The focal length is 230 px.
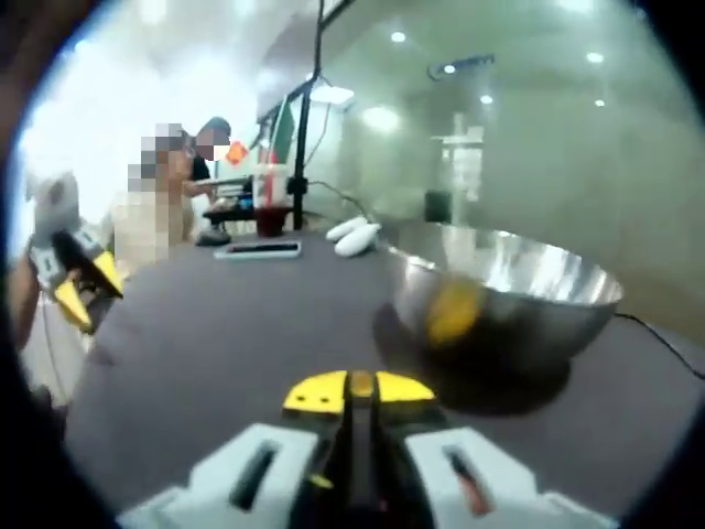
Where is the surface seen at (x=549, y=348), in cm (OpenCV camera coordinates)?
(8.4, 3.7, 7.4)

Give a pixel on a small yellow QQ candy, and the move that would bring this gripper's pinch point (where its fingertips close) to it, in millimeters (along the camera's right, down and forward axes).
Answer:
(359, 385), offset (-12, 9, -12)

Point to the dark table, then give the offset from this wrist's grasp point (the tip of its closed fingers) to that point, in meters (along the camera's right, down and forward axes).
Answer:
[208, 320], offset (-0.165, -0.002, 0.064)

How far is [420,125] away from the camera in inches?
23.60

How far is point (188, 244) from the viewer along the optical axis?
1.574ft

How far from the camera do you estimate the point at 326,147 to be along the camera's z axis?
3.583 feet

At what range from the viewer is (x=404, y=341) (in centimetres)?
19.1

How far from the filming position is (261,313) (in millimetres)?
218

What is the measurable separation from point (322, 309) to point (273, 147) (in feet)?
1.920

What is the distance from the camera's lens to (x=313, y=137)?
1196 millimetres

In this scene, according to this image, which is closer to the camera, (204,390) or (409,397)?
(409,397)

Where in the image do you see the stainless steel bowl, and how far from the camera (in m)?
(501, 299), 0.076 m

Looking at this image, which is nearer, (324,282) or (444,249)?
(444,249)

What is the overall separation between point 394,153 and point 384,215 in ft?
0.760

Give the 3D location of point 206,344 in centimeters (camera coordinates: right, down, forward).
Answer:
(-13.2, 6.6, 15.8)

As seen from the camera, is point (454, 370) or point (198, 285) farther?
point (198, 285)

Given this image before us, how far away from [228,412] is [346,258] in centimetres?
33.3

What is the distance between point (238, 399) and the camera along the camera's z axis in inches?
4.47

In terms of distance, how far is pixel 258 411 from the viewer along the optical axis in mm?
109

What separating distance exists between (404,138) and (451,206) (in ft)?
0.935
